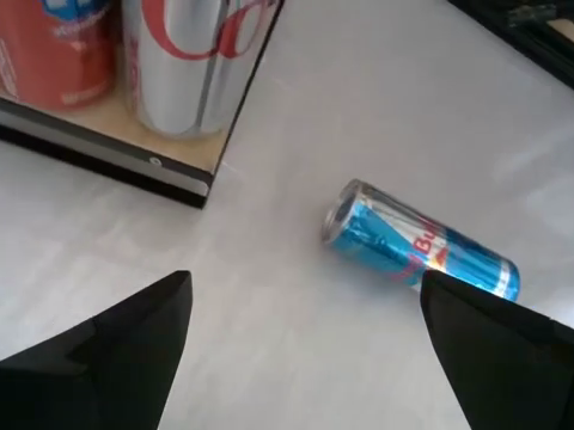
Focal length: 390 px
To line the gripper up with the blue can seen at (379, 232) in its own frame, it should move 0.062 metres right and 0.038 metres down.
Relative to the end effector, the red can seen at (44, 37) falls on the left.
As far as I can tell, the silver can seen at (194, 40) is 0.164 metres from the camera.
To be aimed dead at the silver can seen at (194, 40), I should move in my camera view up.
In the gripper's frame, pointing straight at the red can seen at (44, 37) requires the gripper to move up.
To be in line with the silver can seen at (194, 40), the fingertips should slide 0.042 metres left.
